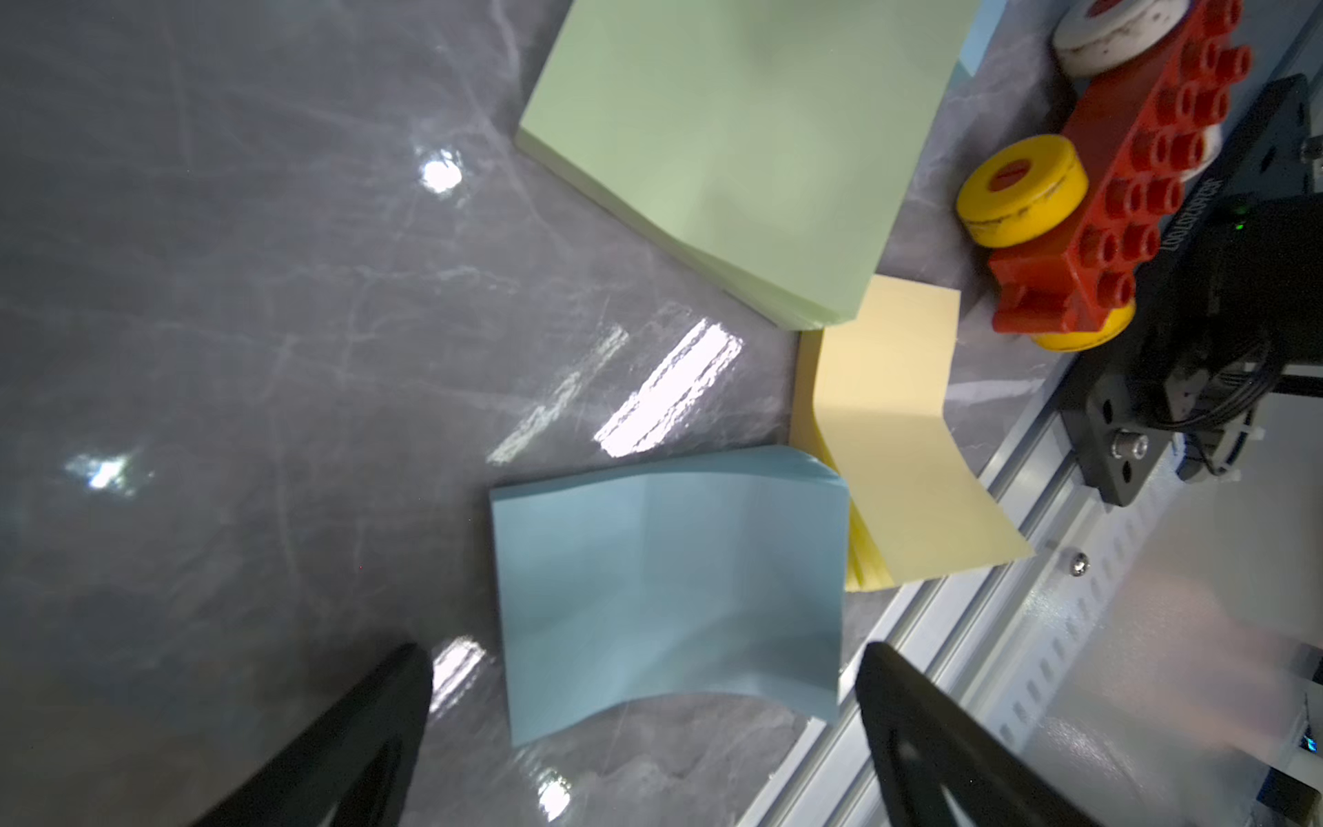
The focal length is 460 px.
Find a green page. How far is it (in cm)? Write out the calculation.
Pixel: (737, 122)
Opposite edges: (559, 37), (911, 175)
Size in pixels = sqrt((911 - 559)**2 + (175 - 37)**2) = 378 px
True size ~ 7.5 cm
Depth = focal length * true size / size in pixels = 460 * 7.5 / 378 = 9.1 cm
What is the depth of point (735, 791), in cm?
14.1
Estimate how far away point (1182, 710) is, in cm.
28.9
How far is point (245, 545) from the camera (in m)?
0.083
